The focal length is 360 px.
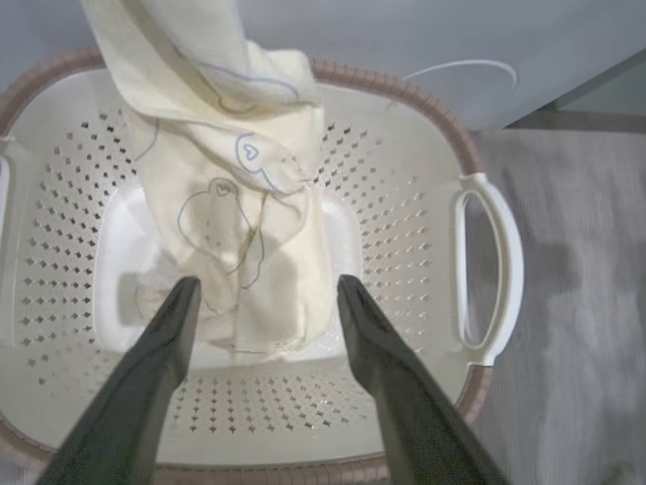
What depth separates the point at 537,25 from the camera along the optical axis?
20.9 centimetres

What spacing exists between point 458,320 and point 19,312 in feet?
0.878

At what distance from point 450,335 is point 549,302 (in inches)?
9.85

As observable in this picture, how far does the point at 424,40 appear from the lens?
0.700ft

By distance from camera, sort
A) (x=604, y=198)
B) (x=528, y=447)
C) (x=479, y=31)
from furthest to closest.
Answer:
(x=604, y=198), (x=528, y=447), (x=479, y=31)

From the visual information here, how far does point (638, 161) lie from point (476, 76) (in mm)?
360

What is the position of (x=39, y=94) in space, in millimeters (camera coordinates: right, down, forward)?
(-158, -83, 175)

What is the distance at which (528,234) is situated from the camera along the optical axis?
0.416 m

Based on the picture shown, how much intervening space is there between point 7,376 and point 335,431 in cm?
19.4

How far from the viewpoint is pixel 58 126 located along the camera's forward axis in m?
0.202

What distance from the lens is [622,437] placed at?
418mm

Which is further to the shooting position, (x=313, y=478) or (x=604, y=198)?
(x=604, y=198)

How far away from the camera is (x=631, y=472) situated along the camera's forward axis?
0.416 m

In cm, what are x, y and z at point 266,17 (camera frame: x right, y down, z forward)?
(-2.9, -11.6, 17.8)

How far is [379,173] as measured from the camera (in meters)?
0.276

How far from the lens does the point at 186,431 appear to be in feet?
0.692

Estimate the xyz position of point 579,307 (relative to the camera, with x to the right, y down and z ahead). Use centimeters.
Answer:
(27.7, 7.1, 42.3)

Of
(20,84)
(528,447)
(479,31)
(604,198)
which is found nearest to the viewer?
(20,84)

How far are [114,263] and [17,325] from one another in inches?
4.08

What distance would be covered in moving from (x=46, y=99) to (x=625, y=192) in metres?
0.595

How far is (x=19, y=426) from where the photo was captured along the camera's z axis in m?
0.161

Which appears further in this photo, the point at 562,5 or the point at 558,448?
the point at 558,448

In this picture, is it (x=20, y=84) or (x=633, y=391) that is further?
(x=633, y=391)
